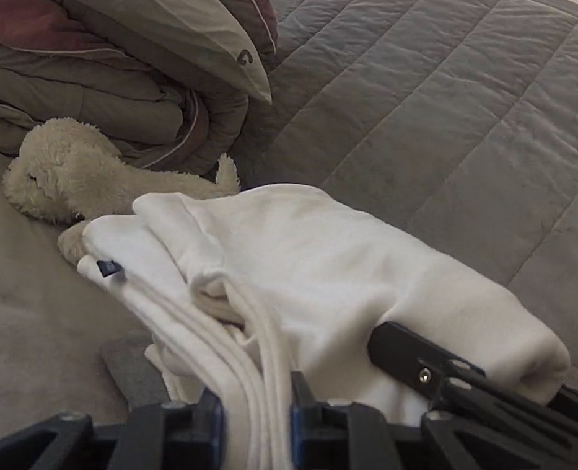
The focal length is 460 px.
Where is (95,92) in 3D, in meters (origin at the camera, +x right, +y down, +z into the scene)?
(-0.267, -0.205, 0.592)

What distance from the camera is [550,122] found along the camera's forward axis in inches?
20.11

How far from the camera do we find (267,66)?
84.3 cm

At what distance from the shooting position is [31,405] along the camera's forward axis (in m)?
0.245

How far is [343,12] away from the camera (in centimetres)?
82.6

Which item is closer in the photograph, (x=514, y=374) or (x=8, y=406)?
(x=514, y=374)

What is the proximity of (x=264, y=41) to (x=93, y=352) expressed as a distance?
0.634 metres

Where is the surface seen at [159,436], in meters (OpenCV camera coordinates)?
(-0.025, 0.039, 0.081)

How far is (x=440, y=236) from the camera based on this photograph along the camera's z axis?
510mm

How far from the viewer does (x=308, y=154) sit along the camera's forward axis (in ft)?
2.219

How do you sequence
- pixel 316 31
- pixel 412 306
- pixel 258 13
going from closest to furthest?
1. pixel 412 306
2. pixel 258 13
3. pixel 316 31

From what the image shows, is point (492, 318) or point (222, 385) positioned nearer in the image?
point (222, 385)

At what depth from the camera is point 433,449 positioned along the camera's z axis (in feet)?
0.271

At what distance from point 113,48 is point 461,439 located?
2.120 ft

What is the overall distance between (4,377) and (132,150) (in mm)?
466

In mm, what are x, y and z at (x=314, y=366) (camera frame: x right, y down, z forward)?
(9, 46, 160)

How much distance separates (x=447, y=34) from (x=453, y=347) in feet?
2.098

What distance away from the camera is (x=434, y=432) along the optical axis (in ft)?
0.282

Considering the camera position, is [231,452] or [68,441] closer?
[68,441]

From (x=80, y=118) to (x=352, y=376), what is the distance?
56.1 cm

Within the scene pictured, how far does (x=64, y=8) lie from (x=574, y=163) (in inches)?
26.24

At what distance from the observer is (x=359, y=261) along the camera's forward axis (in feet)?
0.687

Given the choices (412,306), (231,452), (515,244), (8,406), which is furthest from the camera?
(515,244)
